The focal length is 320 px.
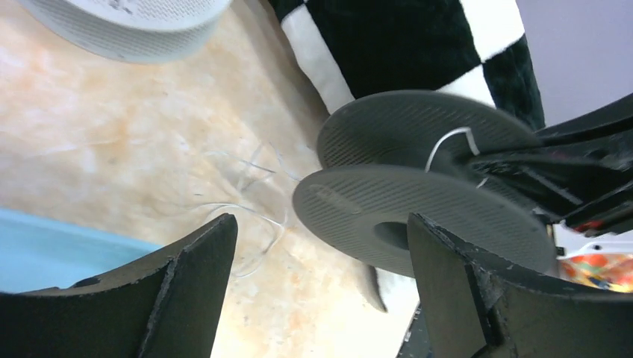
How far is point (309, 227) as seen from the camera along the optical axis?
0.296 meters

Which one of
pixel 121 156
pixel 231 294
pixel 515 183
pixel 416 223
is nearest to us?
pixel 416 223

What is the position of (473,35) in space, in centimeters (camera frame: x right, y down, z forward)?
(16.2, -15.4, 34.2)

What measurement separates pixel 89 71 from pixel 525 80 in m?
0.488

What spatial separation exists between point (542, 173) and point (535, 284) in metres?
0.188

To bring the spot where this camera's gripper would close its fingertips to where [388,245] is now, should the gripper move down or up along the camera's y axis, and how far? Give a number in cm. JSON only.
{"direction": "down", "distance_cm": 3.8}

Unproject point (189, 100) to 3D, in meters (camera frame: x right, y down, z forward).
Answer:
(-0.143, -0.086, 0.350)

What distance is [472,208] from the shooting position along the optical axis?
19.1 cm

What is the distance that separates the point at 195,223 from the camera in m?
0.334

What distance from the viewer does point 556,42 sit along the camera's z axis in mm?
582

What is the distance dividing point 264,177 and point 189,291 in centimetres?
29.6

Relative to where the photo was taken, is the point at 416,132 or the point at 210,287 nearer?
the point at 210,287

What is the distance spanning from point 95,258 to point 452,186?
295 mm

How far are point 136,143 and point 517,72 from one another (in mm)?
431

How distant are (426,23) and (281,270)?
313mm

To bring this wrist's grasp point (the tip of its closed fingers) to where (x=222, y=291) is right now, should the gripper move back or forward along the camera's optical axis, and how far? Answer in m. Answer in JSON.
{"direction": "back", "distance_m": 0.023}

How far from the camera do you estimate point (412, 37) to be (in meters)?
0.330

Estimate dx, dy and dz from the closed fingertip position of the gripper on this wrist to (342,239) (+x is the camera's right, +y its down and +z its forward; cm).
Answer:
(1.9, 3.4, 14.1)

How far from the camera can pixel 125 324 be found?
0.064 metres

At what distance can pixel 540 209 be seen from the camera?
9.42 inches

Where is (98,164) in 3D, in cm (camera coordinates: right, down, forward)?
(-20.4, -1.3, 29.2)

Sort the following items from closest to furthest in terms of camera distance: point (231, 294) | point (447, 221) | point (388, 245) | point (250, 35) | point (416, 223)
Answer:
point (416, 223) → point (447, 221) → point (388, 245) → point (231, 294) → point (250, 35)

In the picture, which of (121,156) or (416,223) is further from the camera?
(121,156)

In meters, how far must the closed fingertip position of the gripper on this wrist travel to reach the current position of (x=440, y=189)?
0.081

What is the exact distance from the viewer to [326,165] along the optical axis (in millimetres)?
315

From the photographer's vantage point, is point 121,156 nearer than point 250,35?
Yes

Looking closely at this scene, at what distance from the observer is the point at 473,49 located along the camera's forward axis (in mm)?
343
